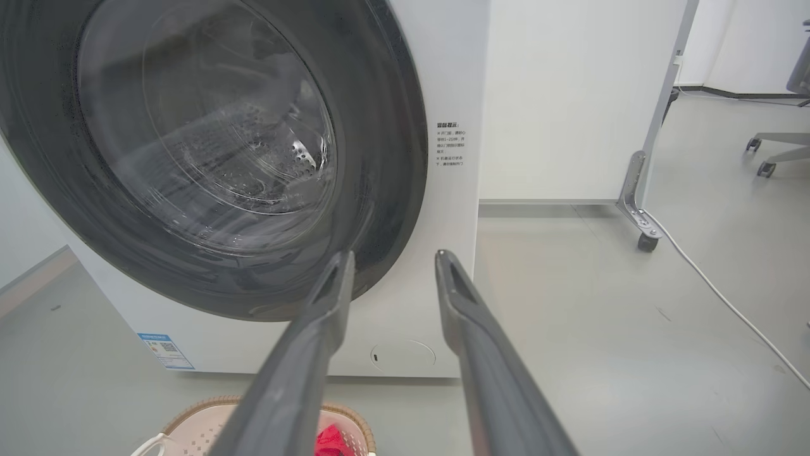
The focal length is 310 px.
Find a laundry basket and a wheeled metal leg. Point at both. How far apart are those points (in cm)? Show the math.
Laundry basket: at (186, 437), depth ~ 39.5 cm
Wheeled metal leg: at (650, 230), depth ~ 82.4 cm
Difference across the image ~ 99.3 cm
Depth difference = 82.4 - 39.5 = 42.9 cm
Distance = sqrt(difference across the image**2 + depth difference**2) = sqrt(99.3**2 + 42.9**2) = 108.2 cm
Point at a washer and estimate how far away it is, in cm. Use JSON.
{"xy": [243, 135], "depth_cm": 37.6}
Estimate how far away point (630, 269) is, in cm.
76.8
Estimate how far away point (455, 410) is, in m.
0.504
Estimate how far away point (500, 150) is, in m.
0.876
